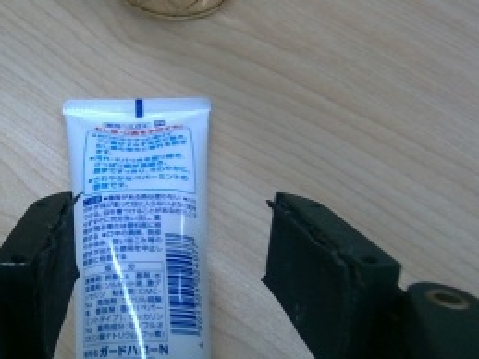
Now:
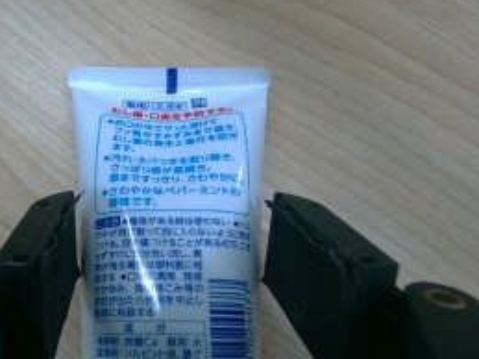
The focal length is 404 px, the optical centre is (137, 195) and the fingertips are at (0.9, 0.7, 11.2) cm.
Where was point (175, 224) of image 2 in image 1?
[141, 199]
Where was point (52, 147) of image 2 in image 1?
[50, 158]
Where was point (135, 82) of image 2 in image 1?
[112, 109]
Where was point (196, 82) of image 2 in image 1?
[157, 109]
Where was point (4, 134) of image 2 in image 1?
[13, 150]
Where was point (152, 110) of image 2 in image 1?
[125, 128]
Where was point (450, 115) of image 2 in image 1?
[345, 130]
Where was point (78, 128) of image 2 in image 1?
[70, 142]
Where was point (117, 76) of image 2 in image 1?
[98, 106]
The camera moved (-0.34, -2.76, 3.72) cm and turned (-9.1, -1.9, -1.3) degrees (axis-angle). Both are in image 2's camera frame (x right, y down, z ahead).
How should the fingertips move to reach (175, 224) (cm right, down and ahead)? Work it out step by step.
Match in image 1: (141, 199)
Lens distortion: small
Corrected for the turn = (141, 199) rotated by (9.1, 1.9, 1.3) degrees = (155, 135)
Disparity in y = 135 - 224 = -89 px
Pixels from centre = 135 - 195 = -60 px
Depth = (focal length * move down - pixels from centre * move ahead) / disparity = (404 * (-2.76) - (-60) * 3.72) / (-89) = (-1115.04 - (-223.2)) / (-89) = -891.84 / (-89) = 10.0 cm
Right of the camera = (x - centre x) * depth / focal length = (175 - 137) * 10.0 / 404 = 0.9 cm
Down from the camera = (y - centre y) * depth / focal length = (224 - 195) * 10.0 / 404 = 0.7 cm
Offset = (right, down, depth) - fingertips = (0.9, 0.7, 10.0) - (0.9, 0.7, 11.2) = (0.0, 0.0, -1.2) cm
Between the fingers? yes
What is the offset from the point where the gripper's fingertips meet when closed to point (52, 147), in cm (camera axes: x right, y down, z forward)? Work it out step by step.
Match in image 1: (50, 158)
Lens distortion: small
Corrected for the turn = (50, 158) rotated by (9.1, 1.9, 1.3) degrees = (63, 90)
Disparity in y = 90 - 147 = -57 px
Pixels from centre = 90 - 195 = -105 px
Depth = (focal length * move down - pixels from centre * move ahead) / disparity = (404 * (-2.76) - (-105) * 3.72) / (-57) = (-1115.04 - (-390.6)) / (-57) = -724.44 / (-57) = 12.7 cm
Right of the camera = (x - centre x) * depth / focal length = (52 - 137) * 12.7 / 404 = -2.7 cm
Down from the camera = (y - centre y) * depth / focal length = (147 - 195) * 12.7 / 404 = -1.5 cm
Offset = (right, down, depth) - fingertips = (-2.7, -1.5, 12.7) - (0.9, 0.7, 11.2) = (-3.6, -2.2, 1.5) cm
Between the fingers? no
